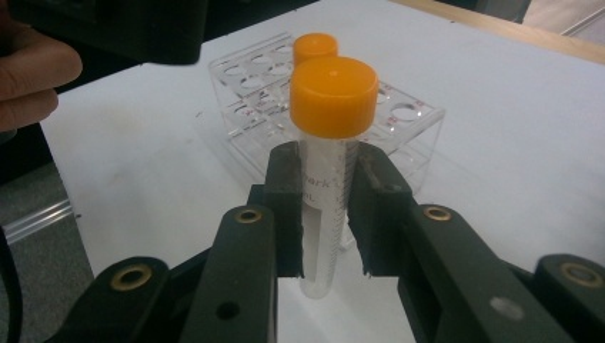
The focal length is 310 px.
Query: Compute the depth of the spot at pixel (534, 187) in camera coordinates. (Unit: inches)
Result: ~9.0 in.
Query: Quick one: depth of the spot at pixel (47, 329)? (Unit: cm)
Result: ~81.4 cm.
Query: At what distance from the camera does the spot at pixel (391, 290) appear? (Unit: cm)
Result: ~18.4 cm.
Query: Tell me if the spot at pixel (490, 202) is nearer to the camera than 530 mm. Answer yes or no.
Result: Yes.
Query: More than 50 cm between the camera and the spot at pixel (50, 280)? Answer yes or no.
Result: Yes.
